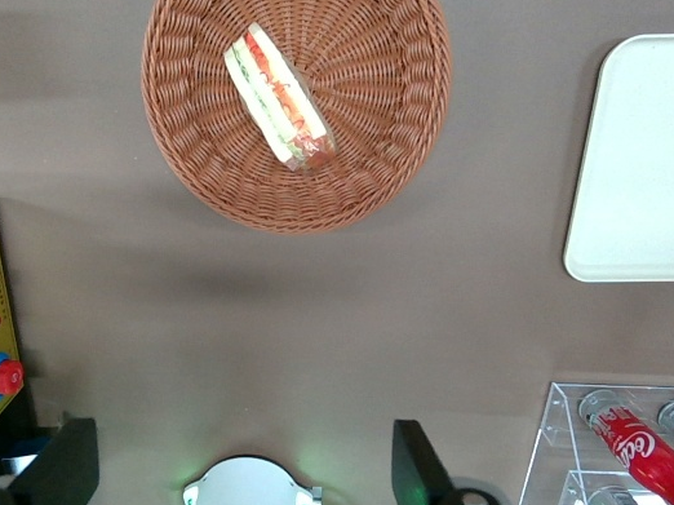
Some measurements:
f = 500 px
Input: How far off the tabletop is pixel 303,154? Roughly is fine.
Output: 129 mm
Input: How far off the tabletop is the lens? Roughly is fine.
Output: 558 mm
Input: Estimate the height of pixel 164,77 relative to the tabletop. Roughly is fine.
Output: 39 mm
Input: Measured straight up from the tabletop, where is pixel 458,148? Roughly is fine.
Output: 0 mm
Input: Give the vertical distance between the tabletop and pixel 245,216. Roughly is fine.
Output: 55 mm
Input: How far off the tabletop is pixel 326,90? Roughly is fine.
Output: 15 mm
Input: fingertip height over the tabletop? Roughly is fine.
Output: 426 mm
